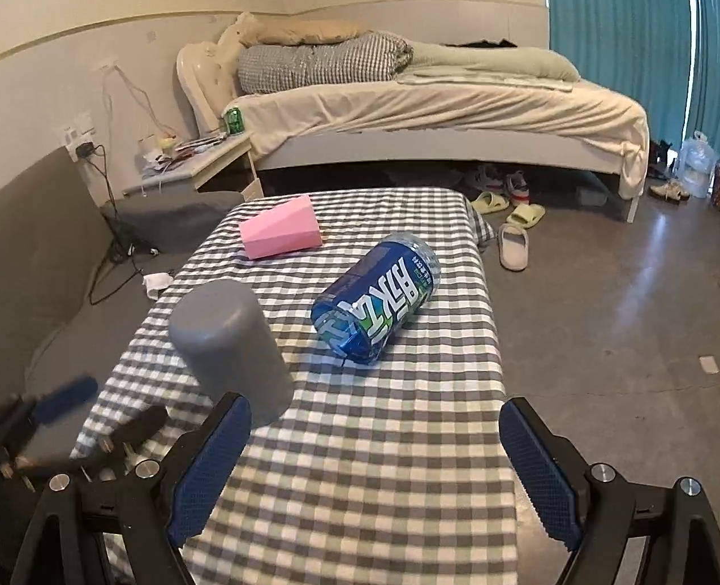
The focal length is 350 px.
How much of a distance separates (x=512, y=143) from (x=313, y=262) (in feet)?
4.07

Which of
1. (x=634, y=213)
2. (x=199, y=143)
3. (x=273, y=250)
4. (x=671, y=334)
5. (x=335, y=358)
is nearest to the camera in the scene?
(x=335, y=358)

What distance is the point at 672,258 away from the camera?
1101mm

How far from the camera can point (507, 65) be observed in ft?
4.80

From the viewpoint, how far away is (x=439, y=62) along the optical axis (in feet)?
5.11

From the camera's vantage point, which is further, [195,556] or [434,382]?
[434,382]

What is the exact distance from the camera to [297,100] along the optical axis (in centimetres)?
135.7

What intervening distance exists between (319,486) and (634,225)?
1.84 meters

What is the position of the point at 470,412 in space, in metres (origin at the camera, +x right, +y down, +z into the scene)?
(0.083, 0.090, 0.242)

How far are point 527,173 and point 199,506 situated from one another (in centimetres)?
191.1

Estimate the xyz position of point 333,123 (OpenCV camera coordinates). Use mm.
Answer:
(-119, -738, 1394)

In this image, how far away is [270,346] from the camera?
9.45 inches

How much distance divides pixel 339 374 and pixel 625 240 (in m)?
1.57

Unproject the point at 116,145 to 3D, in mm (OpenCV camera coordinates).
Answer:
(-956, -577, 1030)

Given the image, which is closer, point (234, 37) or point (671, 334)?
point (671, 334)

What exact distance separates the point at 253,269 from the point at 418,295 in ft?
0.75

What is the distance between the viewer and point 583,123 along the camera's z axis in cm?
110.5

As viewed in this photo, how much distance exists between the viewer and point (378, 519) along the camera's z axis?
189 millimetres

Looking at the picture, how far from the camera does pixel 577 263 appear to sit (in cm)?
115.0

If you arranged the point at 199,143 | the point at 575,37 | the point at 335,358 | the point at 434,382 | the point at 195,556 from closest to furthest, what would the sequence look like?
the point at 195,556, the point at 434,382, the point at 335,358, the point at 199,143, the point at 575,37

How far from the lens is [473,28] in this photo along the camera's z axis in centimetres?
202.5

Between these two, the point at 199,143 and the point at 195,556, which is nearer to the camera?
the point at 195,556

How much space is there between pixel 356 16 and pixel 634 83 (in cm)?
243.6
